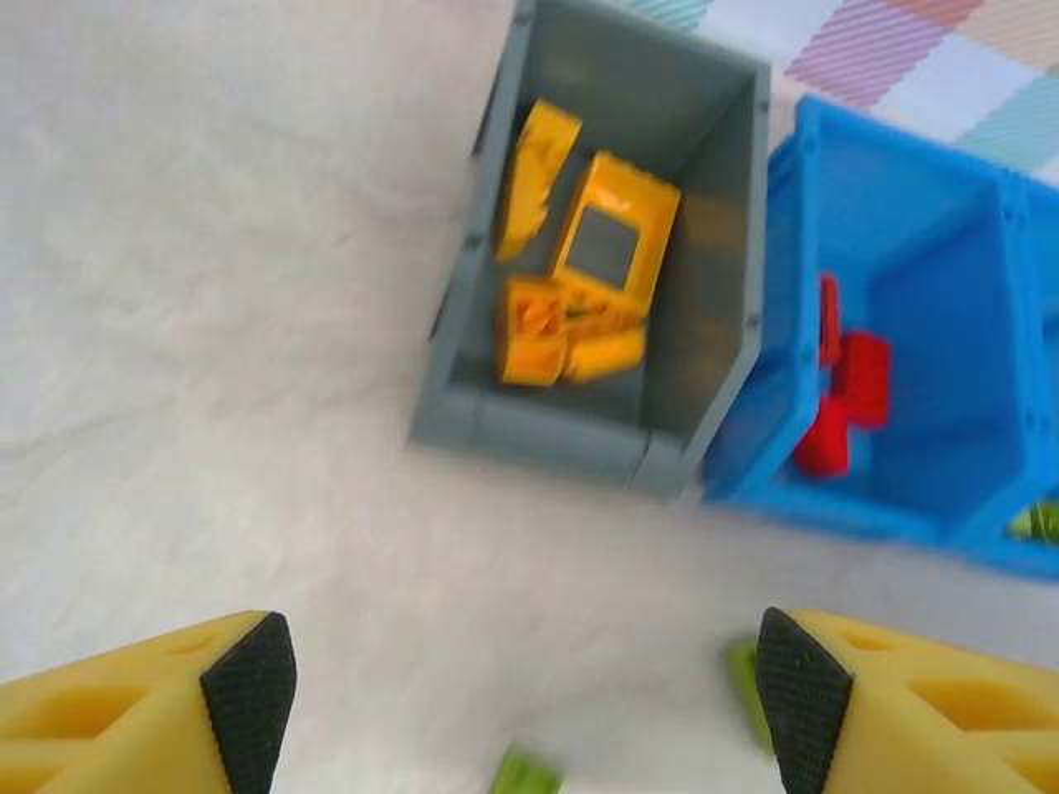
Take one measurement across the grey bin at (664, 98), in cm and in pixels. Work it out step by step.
Real span ≈ 15.1 cm
Edges: (470, 212), (762, 278)
Span in pixels = √((762 − 470)² + (278 − 212)²) = 299 px
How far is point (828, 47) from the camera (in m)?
0.52
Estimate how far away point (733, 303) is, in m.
0.33
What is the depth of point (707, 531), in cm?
40.8
